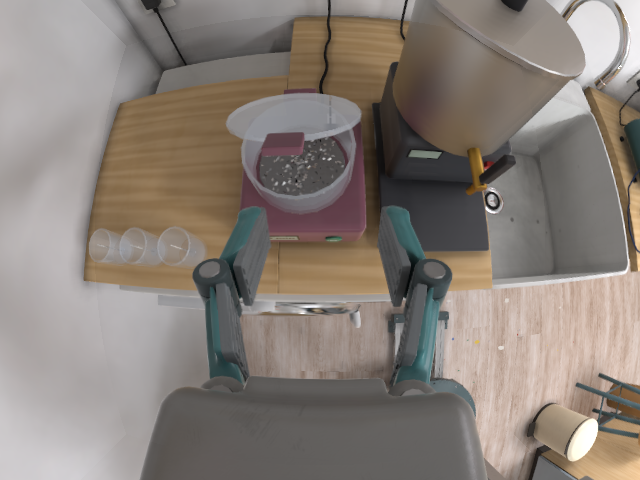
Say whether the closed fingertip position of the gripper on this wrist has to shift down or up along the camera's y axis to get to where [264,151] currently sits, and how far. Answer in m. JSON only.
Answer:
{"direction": "up", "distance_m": 0.063}

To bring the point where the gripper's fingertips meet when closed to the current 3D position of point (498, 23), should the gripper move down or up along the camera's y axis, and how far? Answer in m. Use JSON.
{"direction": "up", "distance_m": 0.168}

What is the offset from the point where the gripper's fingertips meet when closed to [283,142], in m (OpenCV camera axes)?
(-0.028, -0.071, 0.063)

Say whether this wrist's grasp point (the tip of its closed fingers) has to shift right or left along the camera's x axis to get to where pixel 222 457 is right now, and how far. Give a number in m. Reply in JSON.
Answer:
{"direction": "left", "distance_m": 0.019}

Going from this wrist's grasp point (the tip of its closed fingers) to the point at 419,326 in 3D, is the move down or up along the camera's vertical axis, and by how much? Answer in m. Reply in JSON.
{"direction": "down", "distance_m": 0.026}

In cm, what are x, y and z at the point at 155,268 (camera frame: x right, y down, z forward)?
(-27.3, 4.7, 42.2)

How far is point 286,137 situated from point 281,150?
0.056ft

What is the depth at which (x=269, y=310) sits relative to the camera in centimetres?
52.1

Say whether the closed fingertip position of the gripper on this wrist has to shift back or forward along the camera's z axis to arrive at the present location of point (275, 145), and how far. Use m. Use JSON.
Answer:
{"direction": "forward", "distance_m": 0.059}

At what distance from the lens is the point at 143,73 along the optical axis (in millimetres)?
558

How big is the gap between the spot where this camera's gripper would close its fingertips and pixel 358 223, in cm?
20.9

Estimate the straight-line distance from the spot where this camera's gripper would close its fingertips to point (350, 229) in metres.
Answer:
0.209

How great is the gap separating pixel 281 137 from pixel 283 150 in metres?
0.018

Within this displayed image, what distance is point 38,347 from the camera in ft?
0.937

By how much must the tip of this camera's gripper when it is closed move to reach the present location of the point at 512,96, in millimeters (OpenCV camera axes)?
(161, -121, 47)

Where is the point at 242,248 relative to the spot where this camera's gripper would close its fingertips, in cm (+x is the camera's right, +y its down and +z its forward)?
(-3.3, 0.3, -2.3)

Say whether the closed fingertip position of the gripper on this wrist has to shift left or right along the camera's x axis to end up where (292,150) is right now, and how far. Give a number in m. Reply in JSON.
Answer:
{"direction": "left", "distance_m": 0.021}

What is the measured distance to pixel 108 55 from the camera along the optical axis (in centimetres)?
41.3

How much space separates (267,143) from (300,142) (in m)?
0.024

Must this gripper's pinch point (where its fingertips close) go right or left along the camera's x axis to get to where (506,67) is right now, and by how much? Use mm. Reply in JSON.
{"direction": "right", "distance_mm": 140}
